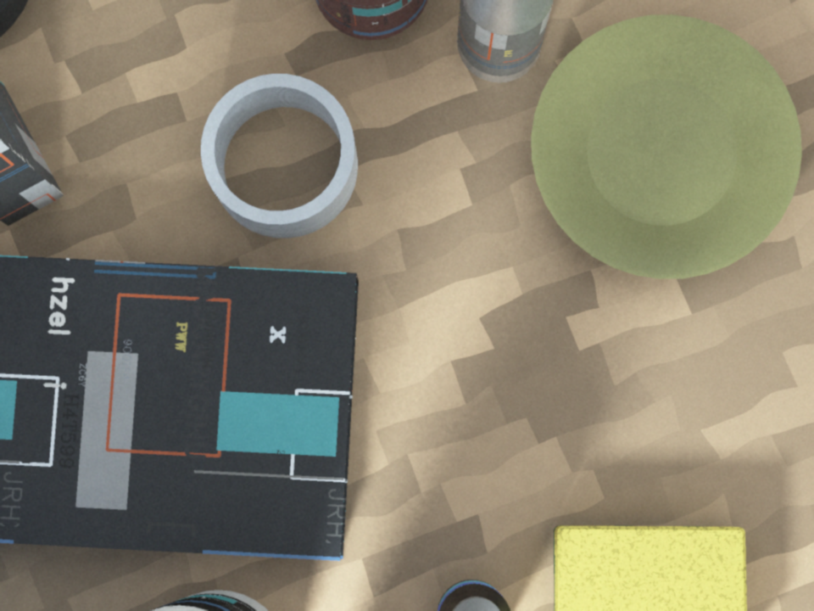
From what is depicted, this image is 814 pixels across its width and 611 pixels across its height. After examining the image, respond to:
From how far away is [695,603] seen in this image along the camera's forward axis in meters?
0.914

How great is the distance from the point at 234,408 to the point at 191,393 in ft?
0.090

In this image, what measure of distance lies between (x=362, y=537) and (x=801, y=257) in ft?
1.055

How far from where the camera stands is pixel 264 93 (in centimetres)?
95.1

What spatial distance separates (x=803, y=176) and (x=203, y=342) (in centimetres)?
38.5

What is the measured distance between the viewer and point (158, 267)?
94.0 centimetres

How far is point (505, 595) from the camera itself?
94.6cm

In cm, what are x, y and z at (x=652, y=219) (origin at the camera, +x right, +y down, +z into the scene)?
(15.2, -5.3, 97.1)

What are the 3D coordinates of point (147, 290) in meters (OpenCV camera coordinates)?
(-0.155, -0.009, 0.939)

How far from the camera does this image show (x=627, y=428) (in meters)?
0.958

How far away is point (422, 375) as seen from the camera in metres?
0.964

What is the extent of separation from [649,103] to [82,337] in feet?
1.238

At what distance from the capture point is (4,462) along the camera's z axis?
3.039 feet

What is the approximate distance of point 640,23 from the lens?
970 millimetres

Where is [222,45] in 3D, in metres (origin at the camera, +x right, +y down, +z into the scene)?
(-0.117, -0.165, 0.992)

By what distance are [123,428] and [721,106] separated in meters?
0.418

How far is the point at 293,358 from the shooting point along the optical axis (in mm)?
932

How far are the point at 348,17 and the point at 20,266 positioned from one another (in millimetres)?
248
